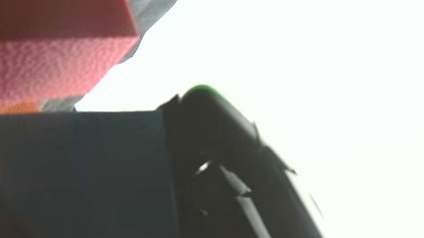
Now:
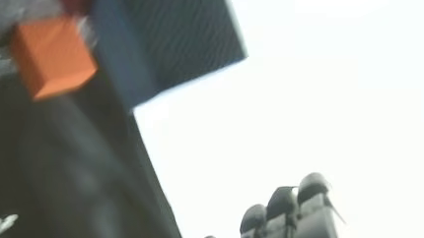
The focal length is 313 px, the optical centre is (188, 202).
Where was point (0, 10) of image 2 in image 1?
out of view
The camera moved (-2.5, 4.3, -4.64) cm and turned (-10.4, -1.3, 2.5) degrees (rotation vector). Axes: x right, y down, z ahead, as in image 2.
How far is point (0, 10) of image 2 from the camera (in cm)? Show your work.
Match in image 1: out of view, so can't triangulate
Estimated depth ≈ 24.5 cm
